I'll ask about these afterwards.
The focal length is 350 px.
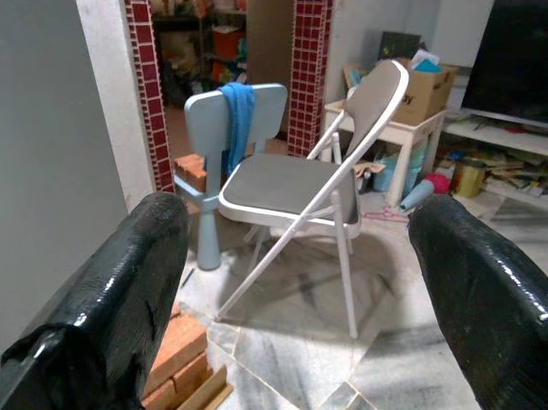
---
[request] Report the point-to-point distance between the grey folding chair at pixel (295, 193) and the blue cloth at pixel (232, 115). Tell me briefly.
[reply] Estimated: 31 cm.
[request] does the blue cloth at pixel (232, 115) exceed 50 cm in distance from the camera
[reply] Yep.
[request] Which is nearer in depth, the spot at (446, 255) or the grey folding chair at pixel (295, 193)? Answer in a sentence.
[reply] The spot at (446, 255) sits closer.
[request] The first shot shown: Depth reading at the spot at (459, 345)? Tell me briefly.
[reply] About 8 cm from the camera.
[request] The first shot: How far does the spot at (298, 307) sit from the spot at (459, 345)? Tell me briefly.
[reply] About 111 cm, straight-line.
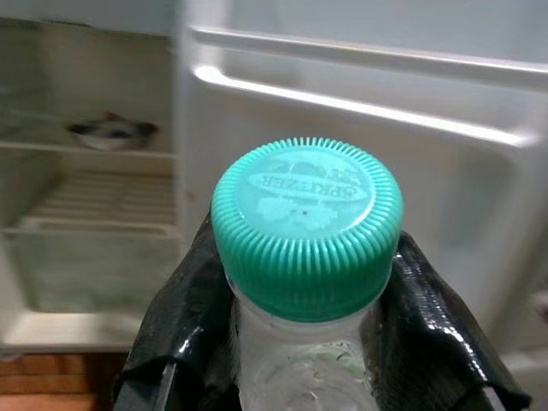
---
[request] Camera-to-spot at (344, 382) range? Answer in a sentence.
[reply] It's about 7 cm away.
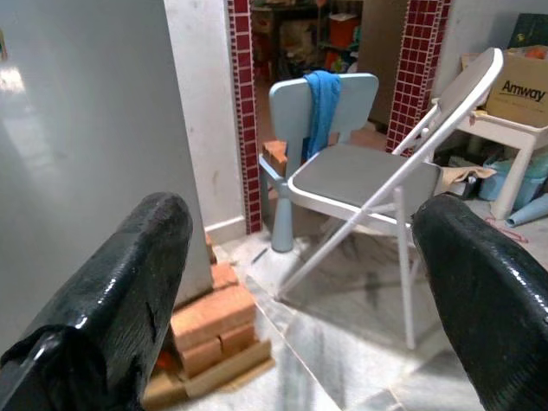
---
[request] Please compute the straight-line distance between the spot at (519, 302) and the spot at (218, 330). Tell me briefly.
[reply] Around 89 cm.
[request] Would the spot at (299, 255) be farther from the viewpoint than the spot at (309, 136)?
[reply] Yep.
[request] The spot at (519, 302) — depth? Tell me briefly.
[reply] 6 cm.
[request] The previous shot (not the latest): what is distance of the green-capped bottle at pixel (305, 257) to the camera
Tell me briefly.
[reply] Roughly 6 cm.
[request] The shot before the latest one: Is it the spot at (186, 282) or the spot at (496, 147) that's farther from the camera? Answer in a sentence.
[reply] The spot at (496, 147) is deeper.
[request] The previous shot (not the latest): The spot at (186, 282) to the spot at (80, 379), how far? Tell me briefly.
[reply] Straight line: 96 cm.
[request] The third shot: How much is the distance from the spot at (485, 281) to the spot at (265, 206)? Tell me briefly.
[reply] Somewhere around 136 cm.
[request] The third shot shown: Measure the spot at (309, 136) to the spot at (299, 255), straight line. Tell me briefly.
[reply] 46 cm or so.
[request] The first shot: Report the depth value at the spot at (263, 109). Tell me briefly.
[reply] About 111 cm from the camera.
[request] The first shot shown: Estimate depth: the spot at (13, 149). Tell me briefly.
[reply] About 47 cm from the camera.
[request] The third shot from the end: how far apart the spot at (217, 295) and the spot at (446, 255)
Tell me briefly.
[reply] Estimated: 116 cm.
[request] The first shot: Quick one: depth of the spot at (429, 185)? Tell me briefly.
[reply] Close to 179 cm.
